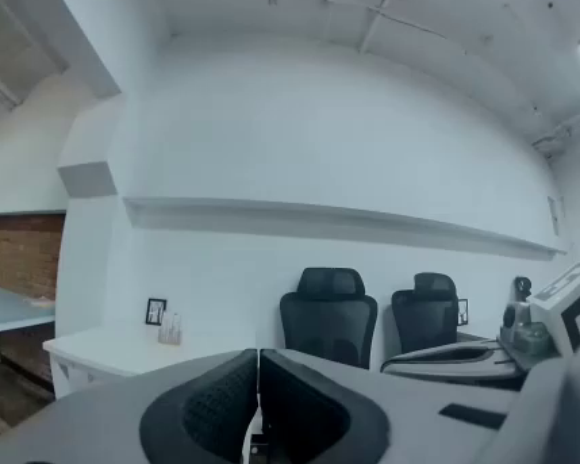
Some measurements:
Question: Give a pixel on a white desk, and its distance along the optical axis in meters.
Answer: (115,344), 0.55m

Question: Quick one: depth of the spot at (350,259)? Roughly is fine.
Answer: Looks like 1.25m.

Question: how far the spot at (327,144) from the little framed sign at (156,311)
Roughly is fine.
Answer: 1.41m or so.

